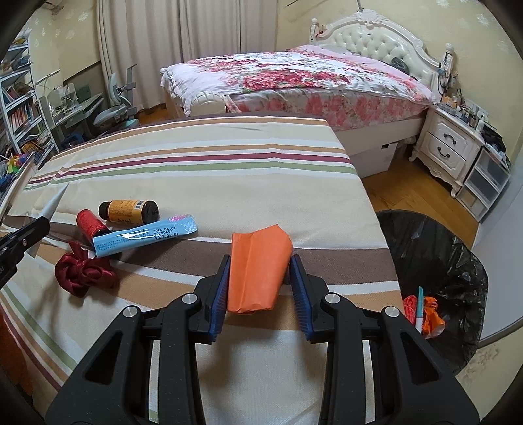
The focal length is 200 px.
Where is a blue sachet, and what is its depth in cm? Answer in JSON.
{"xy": [144, 239], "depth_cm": 13.6}
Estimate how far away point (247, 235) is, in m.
0.126
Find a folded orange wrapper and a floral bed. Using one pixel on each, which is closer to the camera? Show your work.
Folded orange wrapper: pixel (257, 271), depth: about 10.6 cm
Floral bed: pixel (294, 78), depth: about 57.7 cm
Depths: 10.6 < 57.7
Answer: folded orange wrapper
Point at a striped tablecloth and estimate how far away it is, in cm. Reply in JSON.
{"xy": [196, 163], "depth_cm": 22.7}
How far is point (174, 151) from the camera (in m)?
0.252
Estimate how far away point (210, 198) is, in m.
0.186
